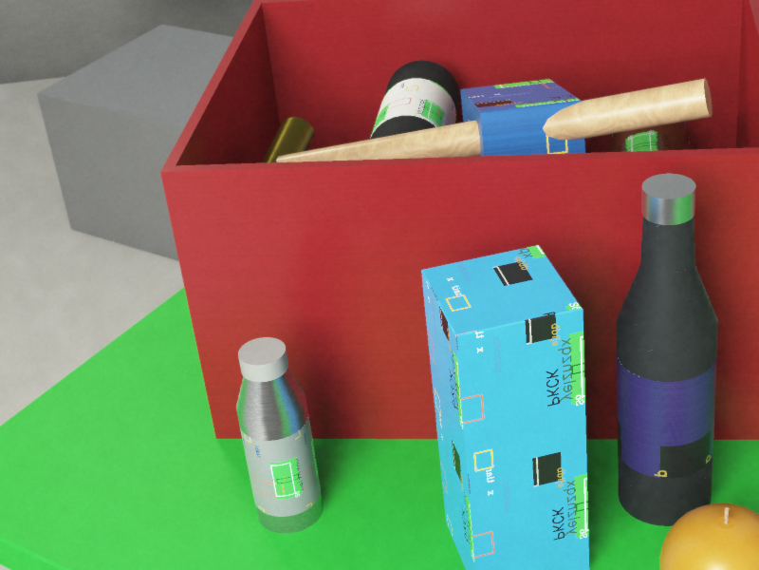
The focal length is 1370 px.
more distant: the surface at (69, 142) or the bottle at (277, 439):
the surface at (69, 142)
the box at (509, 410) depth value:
30.4 inches
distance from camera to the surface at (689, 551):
30.5 inches
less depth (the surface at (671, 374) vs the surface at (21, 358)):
the surface at (671, 374)
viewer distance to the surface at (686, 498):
34.2 inches
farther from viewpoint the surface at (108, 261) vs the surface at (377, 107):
the surface at (108, 261)
